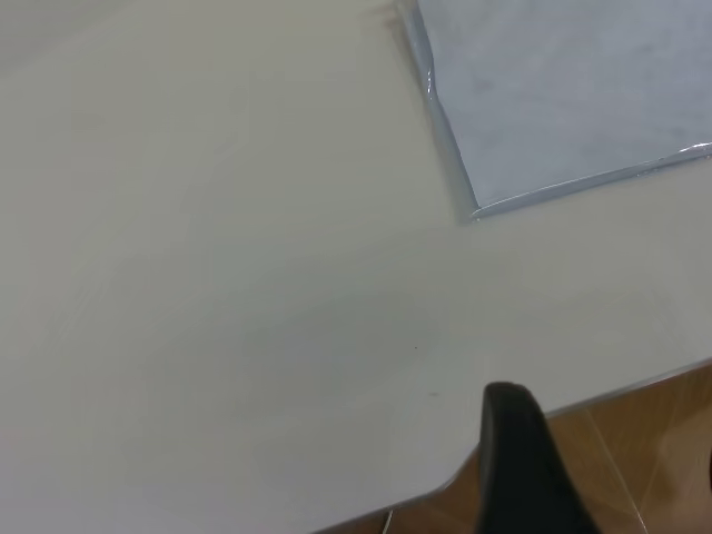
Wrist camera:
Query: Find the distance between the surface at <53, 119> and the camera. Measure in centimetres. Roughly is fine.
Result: 62 centimetres
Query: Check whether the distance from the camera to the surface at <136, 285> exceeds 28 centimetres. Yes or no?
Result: Yes
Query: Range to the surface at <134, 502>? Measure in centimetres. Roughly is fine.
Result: 47 centimetres
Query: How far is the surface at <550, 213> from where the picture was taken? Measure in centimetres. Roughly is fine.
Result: 54 centimetres
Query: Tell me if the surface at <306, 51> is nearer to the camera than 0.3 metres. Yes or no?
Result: No
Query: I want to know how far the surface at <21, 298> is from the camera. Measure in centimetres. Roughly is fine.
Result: 54 centimetres
